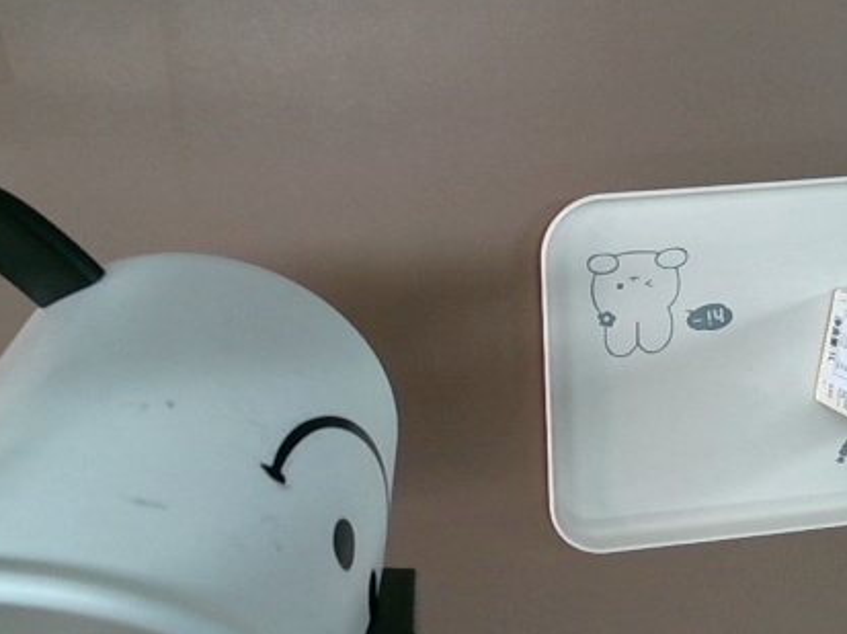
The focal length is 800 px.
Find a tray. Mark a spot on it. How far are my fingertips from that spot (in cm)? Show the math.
Where the fingertips would meet: pixel (364, 614), depth ≈ 16.4 cm
Tray: pixel (688, 296), depth ≈ 46.5 cm
Forward = object depth - fingertip depth = 46.5 - 16.4 = 30.1 cm
Right of the fingertips ≈ 17.1 cm
Down from the fingertips ≈ -7.3 cm
Straight-line distance = √(forward² + right² + down²) = √(30.1² + 17.1² + (-7.3)²) = 35.4 cm
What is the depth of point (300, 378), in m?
0.146
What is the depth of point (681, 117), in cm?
44.3
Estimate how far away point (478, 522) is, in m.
0.485
